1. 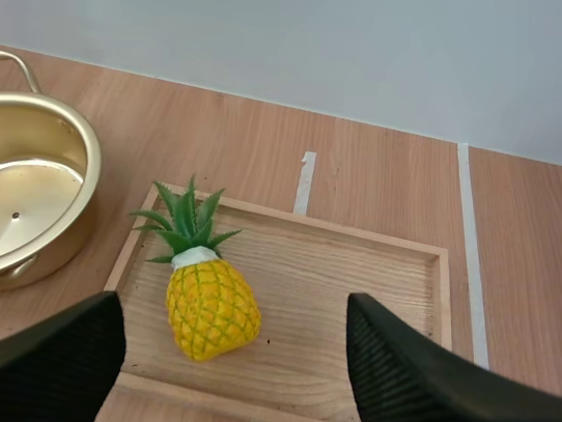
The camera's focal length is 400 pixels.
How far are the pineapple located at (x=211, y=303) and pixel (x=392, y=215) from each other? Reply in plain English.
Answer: Around 205 millimeters, point to point.
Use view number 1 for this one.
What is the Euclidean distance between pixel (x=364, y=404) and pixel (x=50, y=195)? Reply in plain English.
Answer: 346 millimeters or so.
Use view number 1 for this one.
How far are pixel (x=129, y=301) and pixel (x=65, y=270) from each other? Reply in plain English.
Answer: It comes to 65 millimeters.
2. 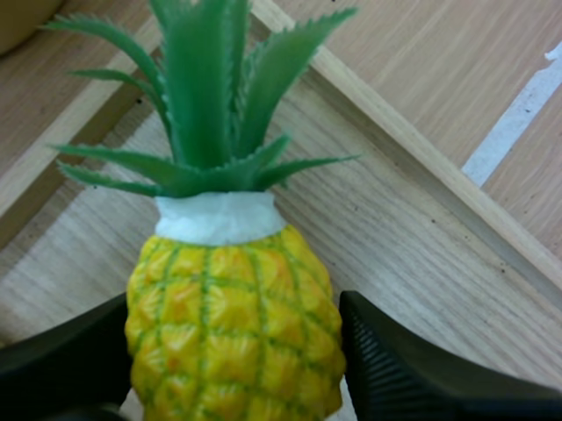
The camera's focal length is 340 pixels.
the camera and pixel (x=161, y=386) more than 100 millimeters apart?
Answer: no
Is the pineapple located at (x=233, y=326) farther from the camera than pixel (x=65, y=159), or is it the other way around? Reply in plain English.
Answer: Pixel (x=65, y=159) is more distant.
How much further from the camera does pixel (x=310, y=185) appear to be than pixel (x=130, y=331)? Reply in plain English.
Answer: That's about 51 millimeters.
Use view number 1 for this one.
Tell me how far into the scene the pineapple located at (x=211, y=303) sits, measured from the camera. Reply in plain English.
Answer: 257 millimeters.
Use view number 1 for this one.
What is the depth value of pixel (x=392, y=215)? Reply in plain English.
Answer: The camera is 384 millimeters from pixel (x=392, y=215).
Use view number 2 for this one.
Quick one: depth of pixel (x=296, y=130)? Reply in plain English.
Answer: I'd say 131 millimeters.
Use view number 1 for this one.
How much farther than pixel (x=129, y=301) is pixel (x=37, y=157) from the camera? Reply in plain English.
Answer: The gap is 58 millimeters.
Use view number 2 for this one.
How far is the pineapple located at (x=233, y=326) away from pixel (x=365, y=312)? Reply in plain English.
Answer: Roughly 42 millimeters in a straight line.
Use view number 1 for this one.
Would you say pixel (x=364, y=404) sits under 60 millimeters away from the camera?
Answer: no
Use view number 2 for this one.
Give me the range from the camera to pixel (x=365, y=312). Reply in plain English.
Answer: Its depth is about 96 millimeters.
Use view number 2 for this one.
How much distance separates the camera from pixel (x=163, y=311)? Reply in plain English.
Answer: Pixel (x=163, y=311) sits about 74 millimeters away.
